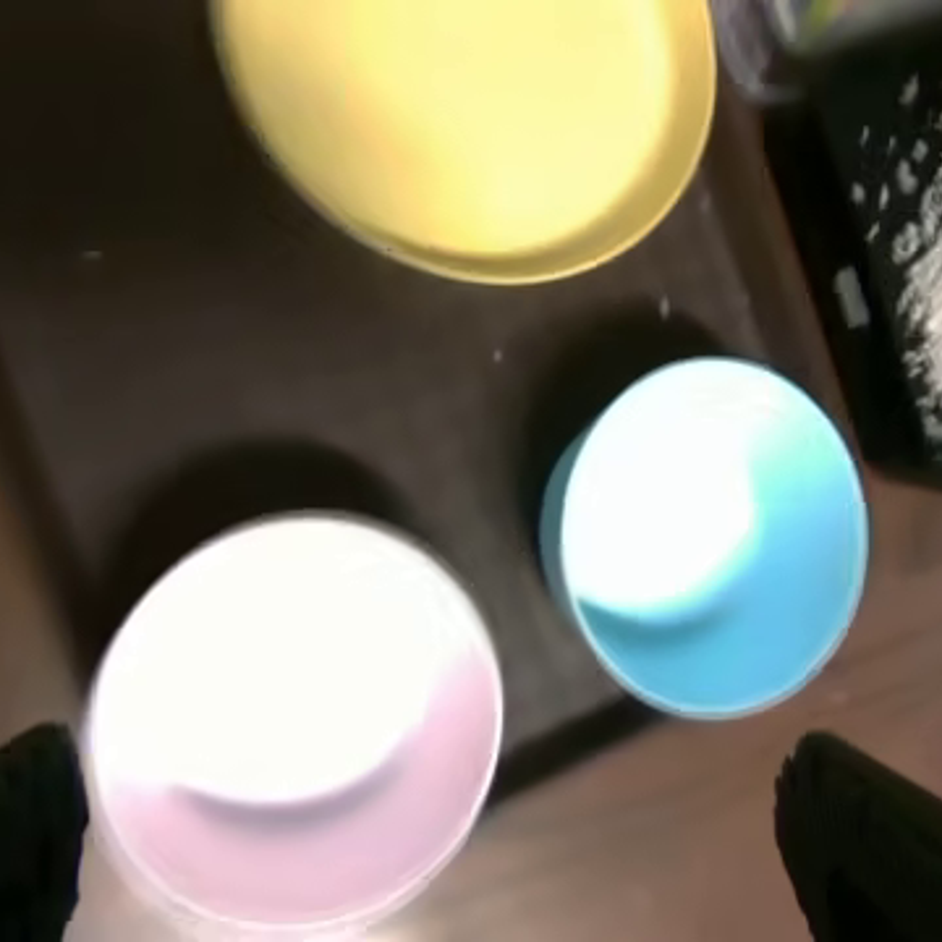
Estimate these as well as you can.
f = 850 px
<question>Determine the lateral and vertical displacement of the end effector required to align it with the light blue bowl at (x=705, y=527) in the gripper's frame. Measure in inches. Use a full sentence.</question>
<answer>The alignment correction needed for the light blue bowl at (x=705, y=527) in the gripper frame is 4.2 inches right and 3.7 inches down.</answer>
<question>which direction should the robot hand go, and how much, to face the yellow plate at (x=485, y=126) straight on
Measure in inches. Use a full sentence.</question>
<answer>To aim the arm at the yellow plate at (x=485, y=126), jog it 0.7 inches right and 1.9 inches up.</answer>
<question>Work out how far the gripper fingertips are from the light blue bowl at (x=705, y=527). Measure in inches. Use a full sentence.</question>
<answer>The gap from the gripper tips to the light blue bowl at (x=705, y=527) is around 10.4 inches.</answer>
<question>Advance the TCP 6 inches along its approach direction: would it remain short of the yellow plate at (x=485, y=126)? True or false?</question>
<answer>true</answer>
